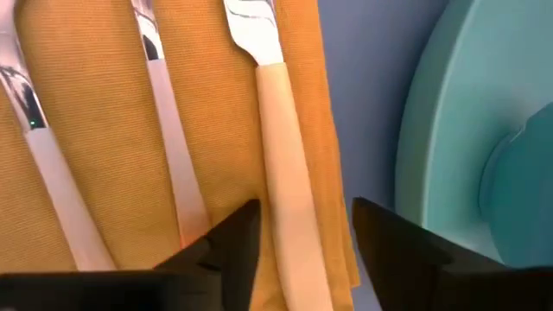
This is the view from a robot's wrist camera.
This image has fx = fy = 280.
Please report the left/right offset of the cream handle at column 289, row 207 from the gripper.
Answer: 0.6 cm to the left
